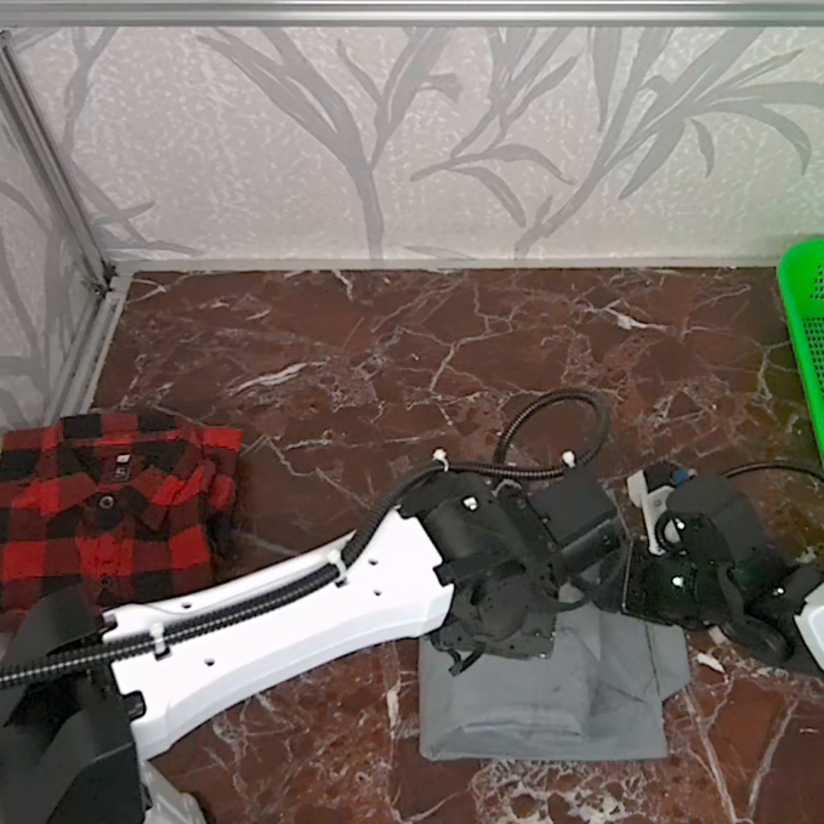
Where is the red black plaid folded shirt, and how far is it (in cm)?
(79, 498), 90.9 cm
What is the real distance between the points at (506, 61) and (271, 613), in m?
0.771
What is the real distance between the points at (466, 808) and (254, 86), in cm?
82.0
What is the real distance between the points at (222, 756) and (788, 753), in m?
0.533
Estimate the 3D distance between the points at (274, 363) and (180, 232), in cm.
26.1
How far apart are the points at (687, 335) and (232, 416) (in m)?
0.589
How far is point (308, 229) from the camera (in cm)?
124.8
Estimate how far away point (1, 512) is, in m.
0.902
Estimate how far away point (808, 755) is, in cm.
84.4
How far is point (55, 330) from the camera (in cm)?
119.1
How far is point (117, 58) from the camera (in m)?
1.040
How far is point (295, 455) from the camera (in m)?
1.058
